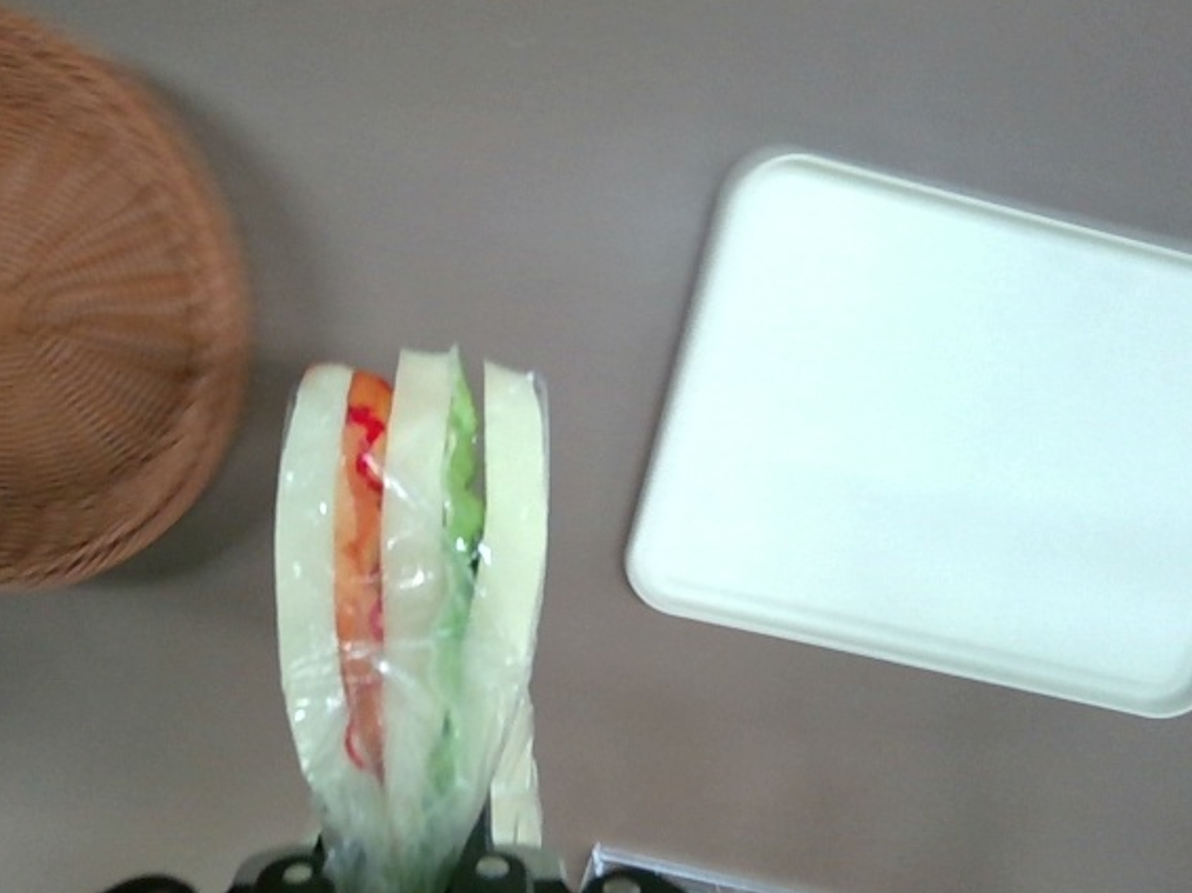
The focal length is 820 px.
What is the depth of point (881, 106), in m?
0.43
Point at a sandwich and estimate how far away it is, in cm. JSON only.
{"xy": [413, 588], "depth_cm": 13.8}
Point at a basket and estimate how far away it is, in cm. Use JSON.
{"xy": [11, 293], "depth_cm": 44.3}
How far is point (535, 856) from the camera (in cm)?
12.4
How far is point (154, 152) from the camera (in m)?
0.39
